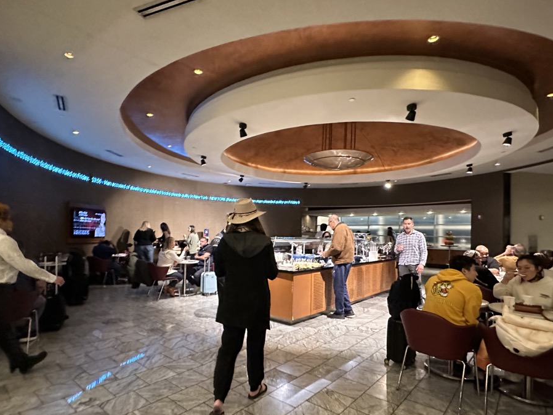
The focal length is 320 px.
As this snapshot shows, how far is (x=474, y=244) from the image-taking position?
1164 cm

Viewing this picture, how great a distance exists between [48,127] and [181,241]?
565cm

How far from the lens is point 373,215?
49.2 feet

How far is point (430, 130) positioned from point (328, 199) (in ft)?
26.6

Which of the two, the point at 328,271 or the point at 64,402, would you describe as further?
the point at 328,271

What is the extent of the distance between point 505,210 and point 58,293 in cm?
1254

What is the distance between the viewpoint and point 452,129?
6.41 metres

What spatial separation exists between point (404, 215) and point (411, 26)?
37.6ft

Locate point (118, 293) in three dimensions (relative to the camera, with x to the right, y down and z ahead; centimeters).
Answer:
(-388, 213, 754)

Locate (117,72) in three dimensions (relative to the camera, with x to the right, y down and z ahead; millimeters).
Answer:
(-2064, -1720, 4211)

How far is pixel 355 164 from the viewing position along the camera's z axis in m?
7.29

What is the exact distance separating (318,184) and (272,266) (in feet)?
32.8

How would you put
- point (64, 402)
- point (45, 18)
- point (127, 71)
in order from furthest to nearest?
point (127, 71)
point (45, 18)
point (64, 402)

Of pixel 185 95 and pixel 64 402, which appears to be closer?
pixel 64 402

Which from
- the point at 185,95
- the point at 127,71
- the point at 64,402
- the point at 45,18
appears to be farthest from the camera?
the point at 185,95

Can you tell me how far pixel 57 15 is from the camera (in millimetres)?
3172

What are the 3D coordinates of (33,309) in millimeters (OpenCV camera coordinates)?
(-2654, 1120, 3303)

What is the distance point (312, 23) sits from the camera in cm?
332

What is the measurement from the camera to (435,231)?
14062mm

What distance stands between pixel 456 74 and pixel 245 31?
2773mm

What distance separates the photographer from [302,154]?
8.95m

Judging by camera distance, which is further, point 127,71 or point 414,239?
point 414,239

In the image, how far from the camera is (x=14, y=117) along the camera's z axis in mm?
6007
